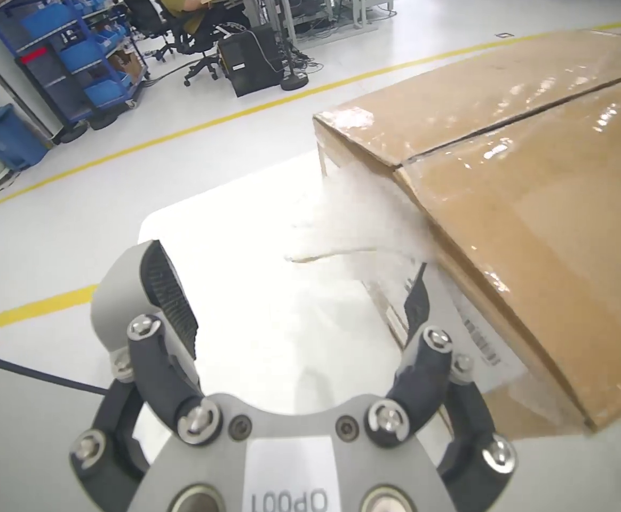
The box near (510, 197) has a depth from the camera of 0.11 m.
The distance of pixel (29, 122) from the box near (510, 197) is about 3.98 m.
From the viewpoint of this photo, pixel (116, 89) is 2.54 m away.
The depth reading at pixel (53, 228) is 1.58 m.
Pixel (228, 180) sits 1.54 m from the camera.
